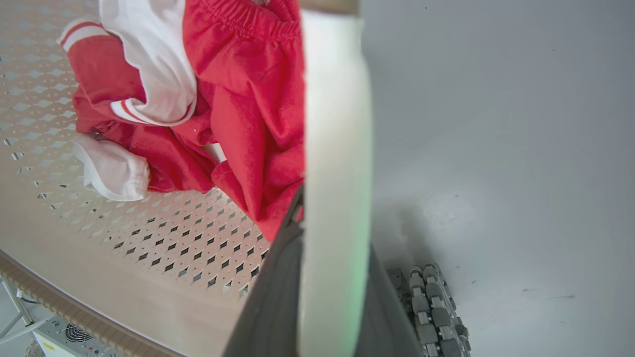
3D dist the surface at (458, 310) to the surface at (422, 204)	8.4 inches.
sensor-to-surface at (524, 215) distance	13.3 inches.
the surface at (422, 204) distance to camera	14.7 inches.
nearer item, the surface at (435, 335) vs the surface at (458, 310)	The surface at (435, 335).
